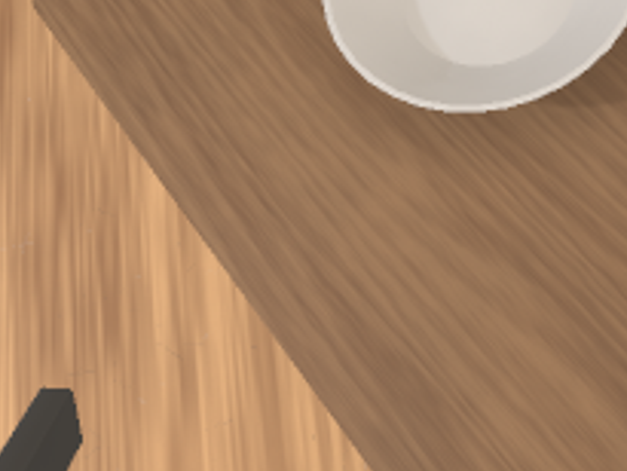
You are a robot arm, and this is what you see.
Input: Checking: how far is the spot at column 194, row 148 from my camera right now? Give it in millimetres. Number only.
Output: 447
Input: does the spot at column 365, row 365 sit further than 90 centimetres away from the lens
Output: No.
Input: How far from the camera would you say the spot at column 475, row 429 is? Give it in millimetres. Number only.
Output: 367
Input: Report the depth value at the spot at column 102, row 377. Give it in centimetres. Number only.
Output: 42.8
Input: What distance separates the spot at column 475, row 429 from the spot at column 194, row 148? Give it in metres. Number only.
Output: 0.178
